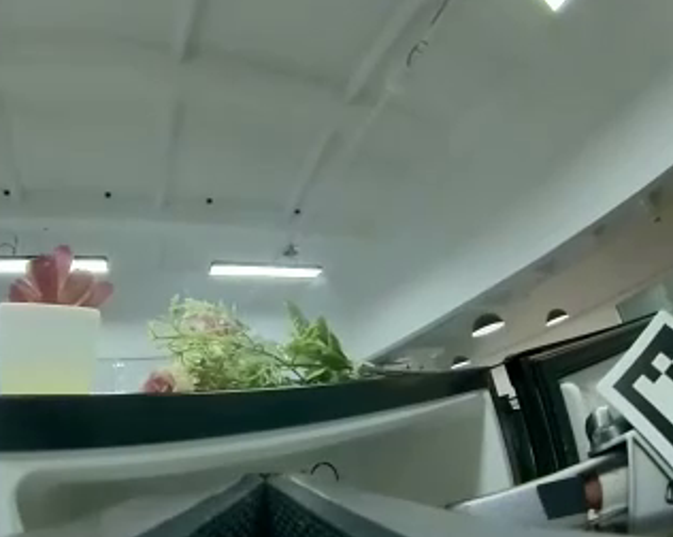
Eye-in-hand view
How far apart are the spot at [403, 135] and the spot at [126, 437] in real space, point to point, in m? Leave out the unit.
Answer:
3.893
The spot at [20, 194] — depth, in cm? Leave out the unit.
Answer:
240.5
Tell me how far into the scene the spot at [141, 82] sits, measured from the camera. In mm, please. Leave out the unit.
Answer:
2227
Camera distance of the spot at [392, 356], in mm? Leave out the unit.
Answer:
5193
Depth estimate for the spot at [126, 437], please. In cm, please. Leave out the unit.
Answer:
9.7
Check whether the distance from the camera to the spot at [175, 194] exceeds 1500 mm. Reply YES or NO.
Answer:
YES
